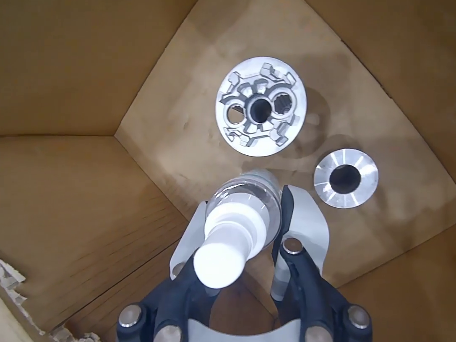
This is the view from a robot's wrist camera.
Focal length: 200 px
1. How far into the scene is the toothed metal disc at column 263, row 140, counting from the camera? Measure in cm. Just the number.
13.3
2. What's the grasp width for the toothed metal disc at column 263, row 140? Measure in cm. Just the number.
6.0
